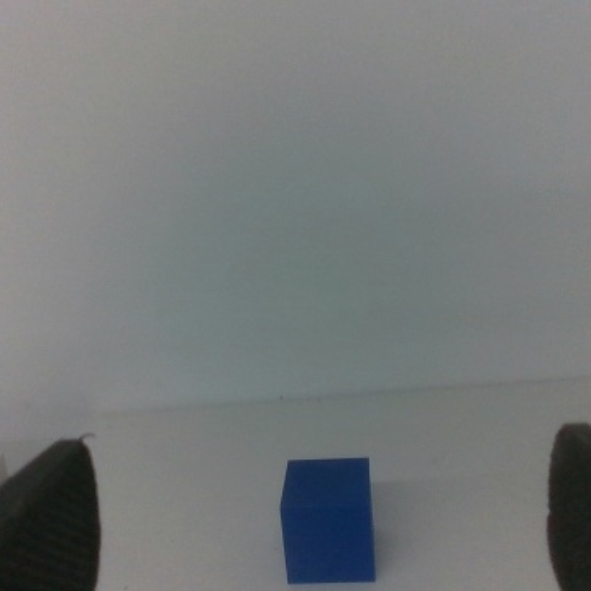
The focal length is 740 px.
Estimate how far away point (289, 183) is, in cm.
60.2
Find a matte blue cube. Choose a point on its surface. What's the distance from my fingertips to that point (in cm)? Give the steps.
Where the fingertips would meet: at (322, 489), depth: about 11.9 cm
Matte blue cube: at (327, 521), depth: about 41.3 cm
Forward = object depth - fingertip depth = 41.3 - 11.9 = 29.4 cm
Right of the fingertips: about 1.2 cm
Down from the fingertips: about 9.4 cm
Straight-line distance = sqrt(forward^2 + right^2 + down^2) = sqrt(29.4^2 + 1.2^2 + 9.4^2) = 30.9 cm
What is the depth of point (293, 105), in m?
0.583
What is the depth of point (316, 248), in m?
0.619
